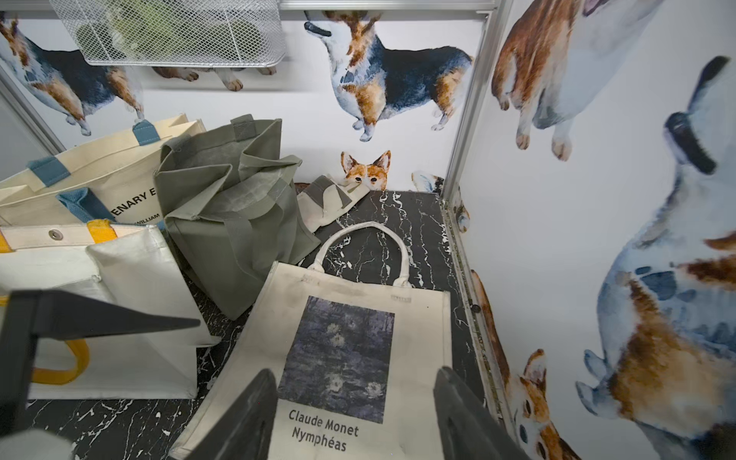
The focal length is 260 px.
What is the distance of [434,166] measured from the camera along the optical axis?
0.74 meters

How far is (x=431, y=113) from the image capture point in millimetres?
648

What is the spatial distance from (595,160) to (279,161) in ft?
1.49

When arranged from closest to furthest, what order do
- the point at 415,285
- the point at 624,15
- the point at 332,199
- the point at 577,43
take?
the point at 624,15 → the point at 577,43 → the point at 415,285 → the point at 332,199

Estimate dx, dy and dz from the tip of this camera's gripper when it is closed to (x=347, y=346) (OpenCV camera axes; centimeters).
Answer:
(-1.8, 13.0, 34.8)

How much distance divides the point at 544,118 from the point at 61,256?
24.81 inches

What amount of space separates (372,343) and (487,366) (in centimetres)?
20.1

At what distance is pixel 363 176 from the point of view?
0.78 meters

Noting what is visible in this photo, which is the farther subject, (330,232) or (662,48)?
(330,232)

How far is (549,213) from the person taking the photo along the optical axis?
14.29 inches

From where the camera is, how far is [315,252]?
1.972 feet

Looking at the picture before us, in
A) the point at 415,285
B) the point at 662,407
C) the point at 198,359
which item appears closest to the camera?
the point at 662,407

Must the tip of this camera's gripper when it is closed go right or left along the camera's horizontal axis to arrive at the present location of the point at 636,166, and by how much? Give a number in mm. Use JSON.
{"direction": "right", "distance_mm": 268}

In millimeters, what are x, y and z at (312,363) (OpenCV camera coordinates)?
(-75, 200, 424)

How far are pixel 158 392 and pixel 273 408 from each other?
43.0 cm

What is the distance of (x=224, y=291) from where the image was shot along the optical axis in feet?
1.58

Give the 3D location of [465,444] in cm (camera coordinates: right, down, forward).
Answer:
(3.0, 5.5, 7.1)

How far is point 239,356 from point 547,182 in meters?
0.54

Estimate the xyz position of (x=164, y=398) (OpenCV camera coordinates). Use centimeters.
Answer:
(-29.9, 24.0, 39.9)

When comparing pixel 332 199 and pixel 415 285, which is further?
pixel 332 199

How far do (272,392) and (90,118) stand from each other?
1.04 meters

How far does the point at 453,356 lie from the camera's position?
0.44m

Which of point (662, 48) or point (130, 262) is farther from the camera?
point (130, 262)

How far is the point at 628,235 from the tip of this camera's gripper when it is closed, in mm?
309

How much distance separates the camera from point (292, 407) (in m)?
0.38

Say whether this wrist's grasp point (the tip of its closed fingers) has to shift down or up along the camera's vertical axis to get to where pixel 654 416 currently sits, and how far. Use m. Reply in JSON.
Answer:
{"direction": "down", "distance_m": 0.094}

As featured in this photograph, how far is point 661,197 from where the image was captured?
224 millimetres
